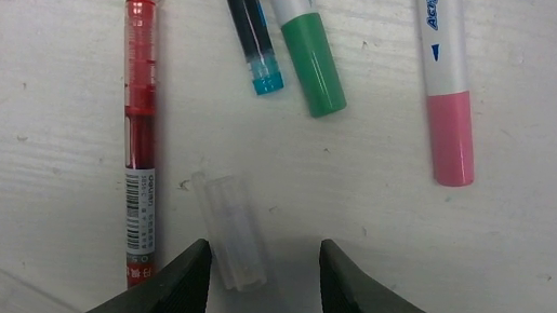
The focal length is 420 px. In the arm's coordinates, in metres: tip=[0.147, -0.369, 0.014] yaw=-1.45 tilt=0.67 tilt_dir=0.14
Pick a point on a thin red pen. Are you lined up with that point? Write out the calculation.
Thin red pen: pixel (140, 26)
Where the gripper would land, going straight down: (260, 267)
Offset right in the picture ≈ -0.037 m
Offset up in the picture ≈ 0.081 m
Picture right, in the arm's axes = (cos(yaw), sin(yaw)) = (cos(-1.45), sin(-1.45)) = (0.121, -0.993)
Picture up, in the arm's axes = (-sin(yaw), cos(yaw)) = (0.993, 0.121)
Move = offset right * picture right + offset up * picture up = -0.037 * (0.121, -0.993) + 0.081 * (0.993, 0.121) = (0.076, 0.047) m
Goal = tip + move = (0.147, -0.369) + (0.076, 0.047) = (0.223, -0.322) m
Length of the move = sqrt(0.076^2 + 0.047^2) = 0.089 m
Lined up (within 0.02 m)? 0.089 >= 0.02, so no
